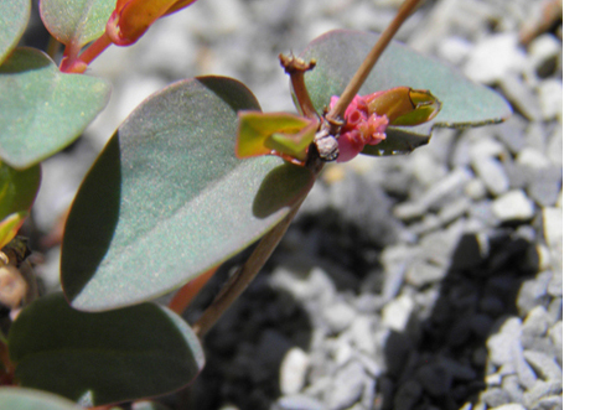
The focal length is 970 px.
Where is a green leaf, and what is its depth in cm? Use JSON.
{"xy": [172, 198], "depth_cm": 4.1}
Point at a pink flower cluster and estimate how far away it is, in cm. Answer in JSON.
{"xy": [358, 128], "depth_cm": 4.2}
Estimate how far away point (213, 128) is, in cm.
4.2
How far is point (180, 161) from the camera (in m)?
0.042
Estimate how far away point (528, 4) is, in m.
0.068
